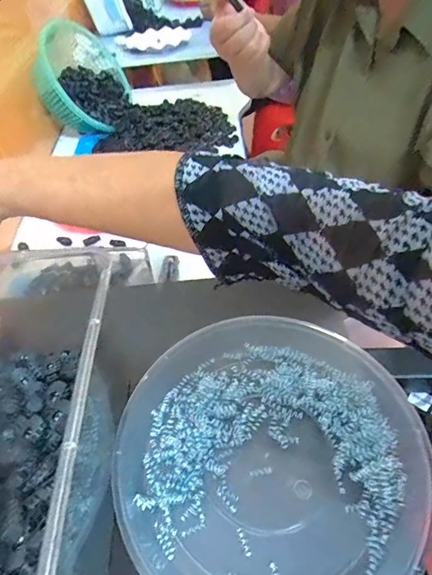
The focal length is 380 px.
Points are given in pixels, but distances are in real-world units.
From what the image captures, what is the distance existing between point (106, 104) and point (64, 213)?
760mm

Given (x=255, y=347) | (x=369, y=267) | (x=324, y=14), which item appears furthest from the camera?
(x=324, y=14)

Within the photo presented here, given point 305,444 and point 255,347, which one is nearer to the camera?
point 305,444

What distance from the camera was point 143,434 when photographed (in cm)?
33.4

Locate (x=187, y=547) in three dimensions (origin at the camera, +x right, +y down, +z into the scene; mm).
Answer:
(-21, 190, 280)

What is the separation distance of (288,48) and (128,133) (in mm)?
385

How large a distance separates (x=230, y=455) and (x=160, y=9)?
1.528 metres

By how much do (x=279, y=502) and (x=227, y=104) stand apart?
91.9cm

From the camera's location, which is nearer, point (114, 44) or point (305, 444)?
point (305, 444)

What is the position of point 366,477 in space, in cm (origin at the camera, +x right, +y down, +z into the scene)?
(11.7, 14.8, 29.7)

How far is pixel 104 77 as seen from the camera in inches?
36.97

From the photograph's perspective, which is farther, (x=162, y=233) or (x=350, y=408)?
(x=350, y=408)

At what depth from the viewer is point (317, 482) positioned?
0.998ft

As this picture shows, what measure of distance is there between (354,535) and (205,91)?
98.7 cm

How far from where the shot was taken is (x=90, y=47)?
3.041 ft

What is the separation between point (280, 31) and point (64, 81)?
0.498 meters

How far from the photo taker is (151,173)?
0.231 meters

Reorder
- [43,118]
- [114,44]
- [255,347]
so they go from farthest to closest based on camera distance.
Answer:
1. [114,44]
2. [43,118]
3. [255,347]

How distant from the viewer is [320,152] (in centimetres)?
76.9

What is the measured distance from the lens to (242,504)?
0.298m

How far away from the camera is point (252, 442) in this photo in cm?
32.4

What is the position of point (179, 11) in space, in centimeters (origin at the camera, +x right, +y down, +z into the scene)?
(-12.8, -97.8, 135.4)

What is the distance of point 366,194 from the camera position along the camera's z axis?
0.209m
